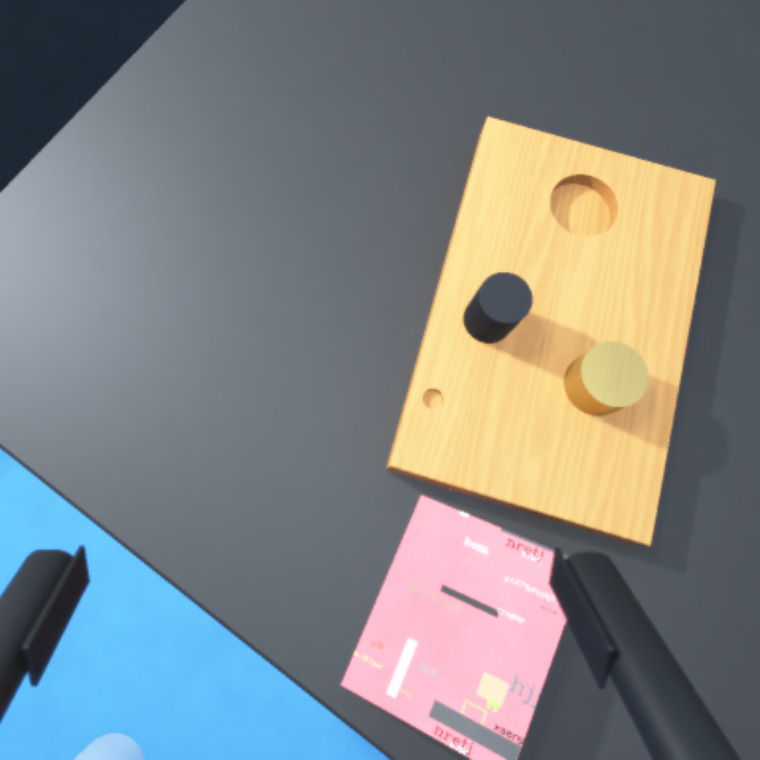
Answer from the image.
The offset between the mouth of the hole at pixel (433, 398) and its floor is 0.003 meters.
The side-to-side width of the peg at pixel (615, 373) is 0.029 meters.
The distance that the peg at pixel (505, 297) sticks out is 0.029 meters.
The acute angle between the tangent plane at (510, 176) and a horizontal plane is 0 deg.
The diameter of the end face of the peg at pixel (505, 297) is 0.023 meters.
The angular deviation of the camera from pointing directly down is 15 deg.
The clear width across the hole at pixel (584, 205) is 0.033 meters.
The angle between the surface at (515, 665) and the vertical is 71 deg.
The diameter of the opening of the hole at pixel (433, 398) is 0.010 meters.
